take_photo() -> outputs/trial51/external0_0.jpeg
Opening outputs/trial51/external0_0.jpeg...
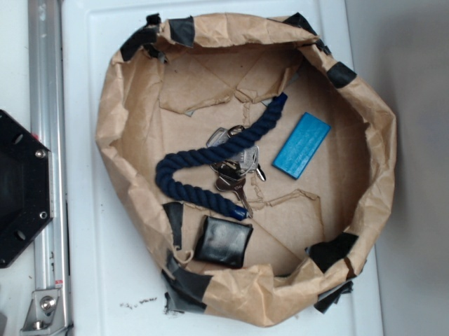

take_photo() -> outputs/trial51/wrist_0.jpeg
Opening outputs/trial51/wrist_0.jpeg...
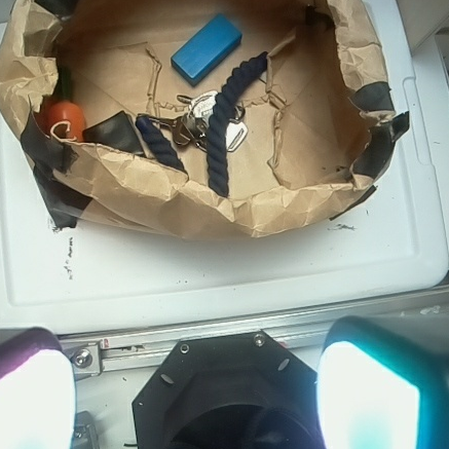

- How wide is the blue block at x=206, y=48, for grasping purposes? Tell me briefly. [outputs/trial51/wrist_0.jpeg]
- Close to 3.4 centimetres.
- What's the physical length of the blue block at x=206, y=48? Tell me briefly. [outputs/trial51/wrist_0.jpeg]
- My estimate is 6.7 centimetres.
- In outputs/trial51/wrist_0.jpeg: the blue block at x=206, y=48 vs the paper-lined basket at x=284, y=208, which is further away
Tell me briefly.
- The blue block is farther.
